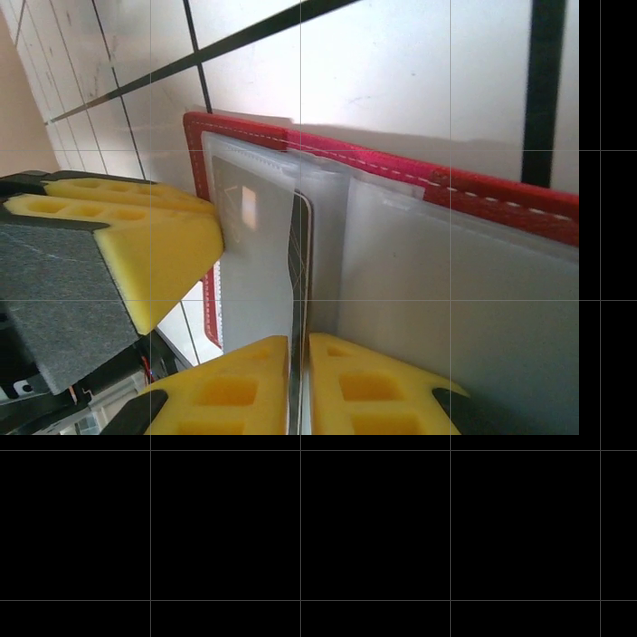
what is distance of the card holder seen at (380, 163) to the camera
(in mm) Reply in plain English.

The camera is separated from the card holder seen at (380, 163) by 72 mm.

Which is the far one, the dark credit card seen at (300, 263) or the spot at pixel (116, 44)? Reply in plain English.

Comparing the spot at pixel (116, 44) and the dark credit card seen at (300, 263), the more distant object is the spot at pixel (116, 44).

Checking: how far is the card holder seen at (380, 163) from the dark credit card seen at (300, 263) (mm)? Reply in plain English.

The real-world distance between the card holder seen at (380, 163) and the dark credit card seen at (300, 263) is approximately 33 mm.

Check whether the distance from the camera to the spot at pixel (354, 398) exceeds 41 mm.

yep

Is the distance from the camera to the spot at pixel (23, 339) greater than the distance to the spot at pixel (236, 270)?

nope

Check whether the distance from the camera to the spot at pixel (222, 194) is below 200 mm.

yep

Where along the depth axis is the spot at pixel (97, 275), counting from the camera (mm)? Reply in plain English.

The range from the camera to the spot at pixel (97, 275) is 99 mm.

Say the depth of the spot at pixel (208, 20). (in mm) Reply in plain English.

Seen from the camera, the spot at pixel (208, 20) lies at a depth of 106 mm.

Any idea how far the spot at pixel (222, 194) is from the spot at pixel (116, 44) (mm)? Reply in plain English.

The direct distance between the spot at pixel (222, 194) and the spot at pixel (116, 44) works out to 111 mm.

